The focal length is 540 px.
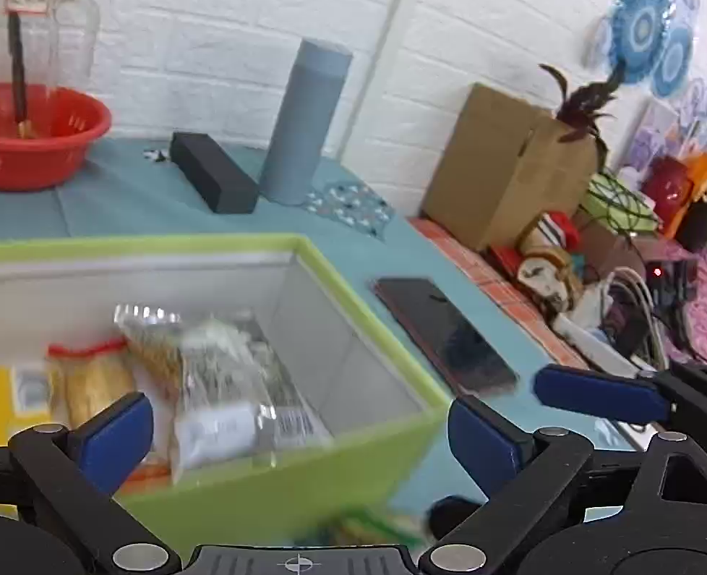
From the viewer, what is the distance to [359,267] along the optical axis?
0.548 meters

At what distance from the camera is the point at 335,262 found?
53.8cm

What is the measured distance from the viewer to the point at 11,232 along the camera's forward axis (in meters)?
0.385

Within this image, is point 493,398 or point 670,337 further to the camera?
point 670,337

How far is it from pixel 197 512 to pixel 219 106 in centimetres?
58.0

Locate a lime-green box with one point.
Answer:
[351, 436]

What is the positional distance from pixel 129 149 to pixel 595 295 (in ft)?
2.229

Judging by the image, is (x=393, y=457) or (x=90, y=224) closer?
(x=393, y=457)

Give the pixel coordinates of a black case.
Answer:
(215,172)

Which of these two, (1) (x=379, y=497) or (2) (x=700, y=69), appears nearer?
(1) (x=379, y=497)

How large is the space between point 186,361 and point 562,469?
0.221 meters

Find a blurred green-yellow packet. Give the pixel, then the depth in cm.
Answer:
(358, 526), 25.8 cm

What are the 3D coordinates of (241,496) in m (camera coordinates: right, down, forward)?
(-0.044, 0.085, 0.204)

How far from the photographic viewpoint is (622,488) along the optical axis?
88mm

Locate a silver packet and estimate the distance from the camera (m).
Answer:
[230,400], 0.265 m

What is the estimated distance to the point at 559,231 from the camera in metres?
0.896

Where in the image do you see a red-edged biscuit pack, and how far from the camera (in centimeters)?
(92, 378), 27.9 centimeters

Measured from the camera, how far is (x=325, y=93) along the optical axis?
0.546m

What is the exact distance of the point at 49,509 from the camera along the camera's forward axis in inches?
2.68

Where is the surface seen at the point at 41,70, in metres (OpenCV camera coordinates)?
(-0.308, -0.218, 0.442)

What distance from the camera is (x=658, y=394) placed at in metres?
0.188

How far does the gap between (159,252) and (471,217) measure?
2.220 feet

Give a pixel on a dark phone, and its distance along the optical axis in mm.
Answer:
[445, 335], 481 mm
